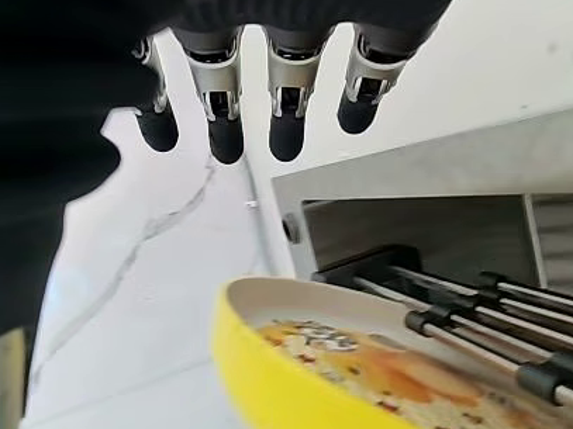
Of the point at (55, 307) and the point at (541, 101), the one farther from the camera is the point at (55, 307).
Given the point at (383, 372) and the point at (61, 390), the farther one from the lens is the point at (61, 390).
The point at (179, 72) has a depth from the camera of 48.7 centimeters.
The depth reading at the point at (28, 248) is 5.8 centimeters.
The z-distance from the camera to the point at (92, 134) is 6.0 centimeters.
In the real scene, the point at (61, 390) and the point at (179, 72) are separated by 36.6 centimeters, point to point.
